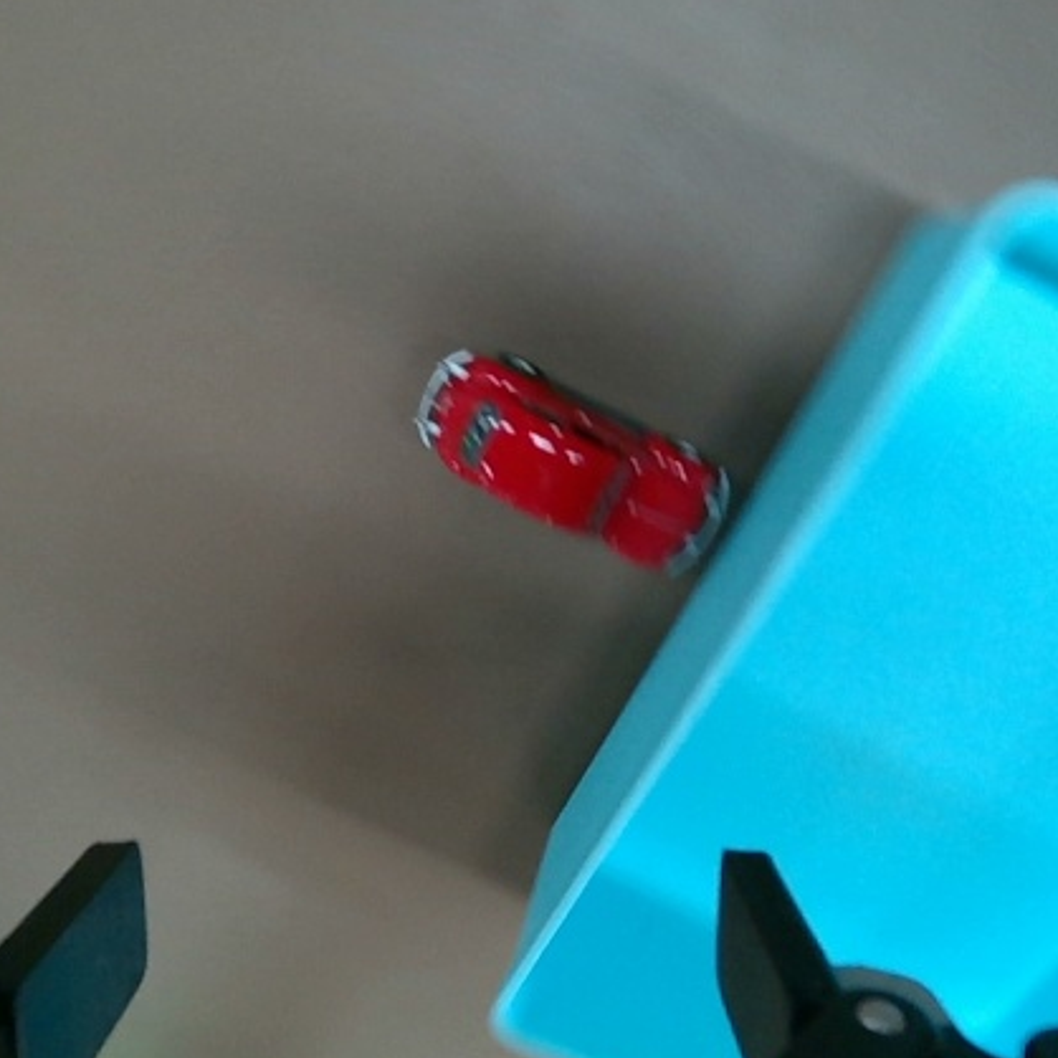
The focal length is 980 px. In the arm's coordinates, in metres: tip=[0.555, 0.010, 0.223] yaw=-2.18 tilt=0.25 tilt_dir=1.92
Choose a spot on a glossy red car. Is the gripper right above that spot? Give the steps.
Glossy red car: at (568, 461)
Where the gripper would land: (547, 514)
Offset right in the picture ≈ 0.007 m
Offset up in the picture ≈ 0.020 m
Picture right, in the arm's axes = (cos(yaw), sin(yaw)) = (cos(-2.18), sin(-2.18)) = (-0.572, -0.820)
Picture up, in the arm's axes = (-sin(yaw), cos(yaw)) = (0.820, -0.572)
Move = offset right * picture right + offset up * picture up = 0.007 * (-0.572, -0.820) + 0.020 * (0.820, -0.572) = (0.012, -0.017) m
New position = tip + move = (0.555, 0.010) + (0.012, -0.017) = (0.567, -0.007) m
Length of the move = sqrt(0.012^2 + (-0.017)^2) = 0.021 m
Lined up (within 0.02 m)? 0.021 >= 0.02, so no
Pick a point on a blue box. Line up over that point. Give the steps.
Blue box: at (980, 677)
Where the gripper would land: (547, 514)
Offset right in the picture ≈ 0.168 m
Offset up in the picture ≈ -0.074 m
Picture right, in the arm's axes = (cos(yaw), sin(yaw)) = (cos(-2.18), sin(-2.18)) = (-0.572, -0.820)
Picture up, in the arm's axes = (-sin(yaw), cos(yaw)) = (0.820, -0.572)
Move = offset right * picture right + offset up * picture up = 0.168 * (-0.572, -0.820) + (-0.074) * (0.820, -0.572) = (-0.157, -0.095) m
New position = tip + move = (0.555, 0.010) + (-0.157, -0.095) = (0.398, -0.085) m
Length of the move = sqrt((-0.157)^2 + (-0.095)^2) = 0.184 m
Lined up to begin with (within 0.02 m)? 0.184 >= 0.02, so no
